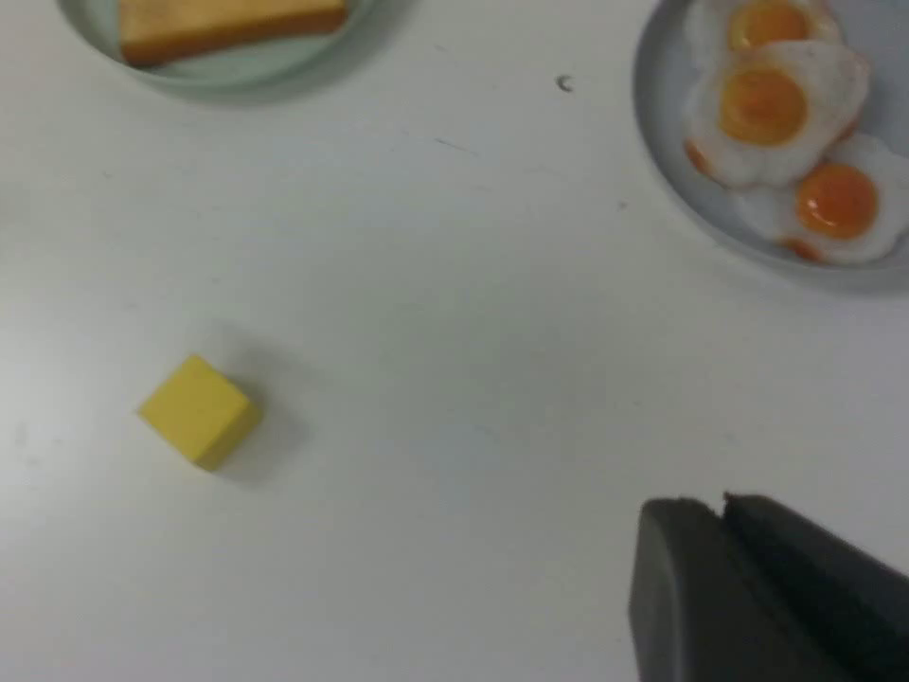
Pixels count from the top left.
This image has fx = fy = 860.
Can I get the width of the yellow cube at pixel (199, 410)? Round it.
The true width of the yellow cube at pixel (199, 410) is 4cm.
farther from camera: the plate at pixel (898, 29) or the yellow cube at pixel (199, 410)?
Measured from the camera, the farther of the plate at pixel (898, 29) and the yellow cube at pixel (199, 410) is the plate.
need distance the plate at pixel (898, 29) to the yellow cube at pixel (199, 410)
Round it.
Straight-line distance, the plate at pixel (898, 29) to the yellow cube at pixel (199, 410): 39cm.
